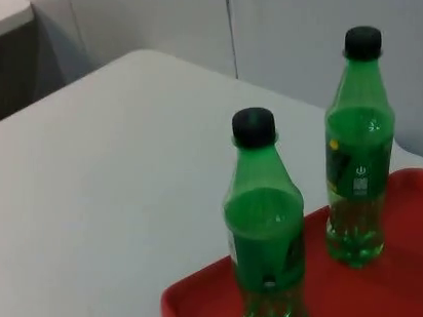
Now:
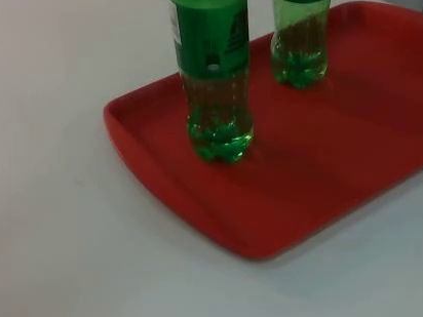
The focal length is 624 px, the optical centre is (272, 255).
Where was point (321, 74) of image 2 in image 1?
[378, 252]
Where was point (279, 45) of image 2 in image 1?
[334, 225]
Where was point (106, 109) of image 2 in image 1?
[163, 297]
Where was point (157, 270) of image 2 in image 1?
out of view
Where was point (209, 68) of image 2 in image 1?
[266, 284]
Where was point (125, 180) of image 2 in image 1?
out of view
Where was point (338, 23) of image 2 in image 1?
[392, 191]
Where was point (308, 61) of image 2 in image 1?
[364, 239]
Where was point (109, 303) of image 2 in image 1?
out of view
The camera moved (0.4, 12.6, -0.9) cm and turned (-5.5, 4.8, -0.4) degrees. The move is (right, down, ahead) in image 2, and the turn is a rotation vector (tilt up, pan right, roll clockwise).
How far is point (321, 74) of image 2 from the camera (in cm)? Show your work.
In image 1: (378, 252)
Lens distortion: small
Corrected for the turn = (378, 252) rotated by (5.5, -4.8, 0.4) degrees = (325, 193)
Shift in y = 193 - 74 = 119 px
Pixels from centre = 193 - 255 = -62 px
Depth = (focal length · move down - pixels from centre · move ahead) / shift = (624 · 12.6 - (-62) · (-0.9)) / 119 = (7862.4 - 55.8) / 119 = 7806.6 / 119 = 65.6 cm
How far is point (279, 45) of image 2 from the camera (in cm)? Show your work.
In image 1: (334, 225)
Lens distortion: small
Corrected for the turn = (334, 225) rotated by (5.5, -4.8, 0.4) degrees = (282, 165)
Shift in y = 165 - 45 = 120 px
Pixels from centre = 165 - 255 = -90 px
Depth = (focal length · move down - pixels from centre · move ahead) / shift = (624 · 12.6 - (-90) · (-0.9)) / 120 = (7862.4 - 81) / 120 = 7781.4 / 120 = 64.8 cm
